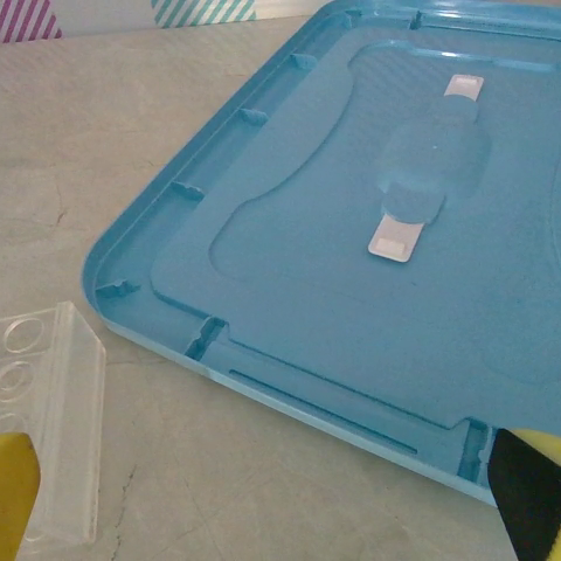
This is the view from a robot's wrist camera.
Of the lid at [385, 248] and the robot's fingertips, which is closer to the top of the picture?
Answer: the lid at [385, 248]
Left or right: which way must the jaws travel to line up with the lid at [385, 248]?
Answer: right
